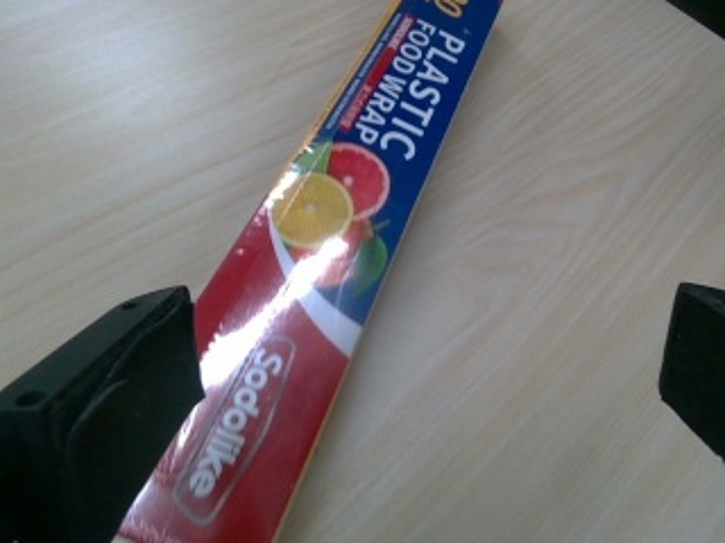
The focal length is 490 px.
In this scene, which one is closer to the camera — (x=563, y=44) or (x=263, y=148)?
(x=263, y=148)

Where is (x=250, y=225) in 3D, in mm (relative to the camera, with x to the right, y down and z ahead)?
(-37, -16, 167)

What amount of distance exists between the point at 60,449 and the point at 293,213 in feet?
0.383

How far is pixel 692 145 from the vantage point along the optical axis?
29.0cm

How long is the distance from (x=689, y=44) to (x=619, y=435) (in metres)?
0.300

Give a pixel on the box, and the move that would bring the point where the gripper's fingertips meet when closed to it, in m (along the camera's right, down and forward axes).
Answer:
(318, 252), offset (-0.028, -0.014, 0.050)

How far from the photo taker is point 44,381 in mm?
62

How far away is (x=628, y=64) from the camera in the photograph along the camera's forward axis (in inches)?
12.60

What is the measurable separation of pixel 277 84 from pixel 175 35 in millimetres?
67

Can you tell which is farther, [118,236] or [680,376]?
[118,236]

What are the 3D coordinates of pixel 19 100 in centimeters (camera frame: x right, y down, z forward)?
(-16.8, -8.4, 24.6)

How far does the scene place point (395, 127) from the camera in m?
0.194

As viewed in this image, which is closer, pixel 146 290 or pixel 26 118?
pixel 146 290

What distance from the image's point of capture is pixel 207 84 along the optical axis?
10.49 inches

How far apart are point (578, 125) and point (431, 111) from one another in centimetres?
13.2

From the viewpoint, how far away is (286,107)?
265mm

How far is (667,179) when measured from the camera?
27.4 centimetres

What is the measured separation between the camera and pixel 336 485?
0.589 feet
